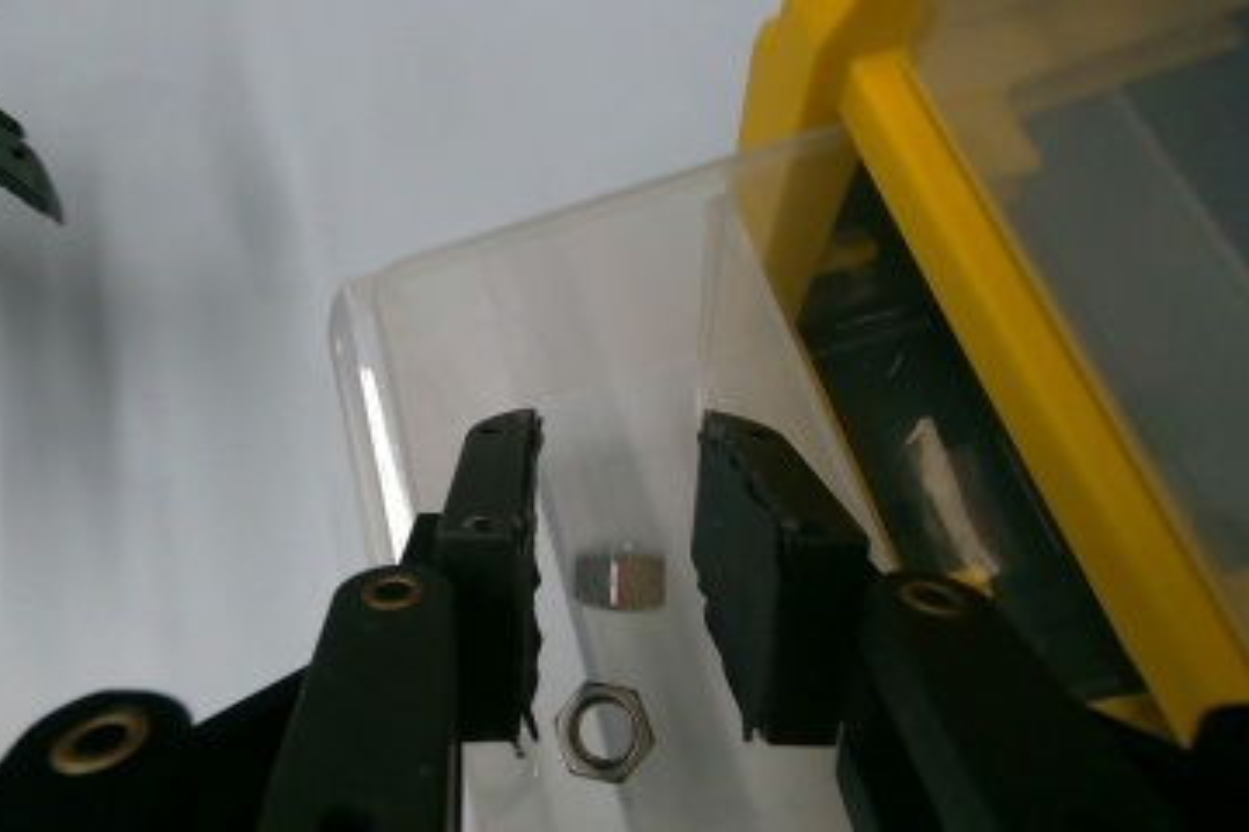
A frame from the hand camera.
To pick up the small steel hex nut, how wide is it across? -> 2.1cm
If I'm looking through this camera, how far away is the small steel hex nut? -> 16.6cm
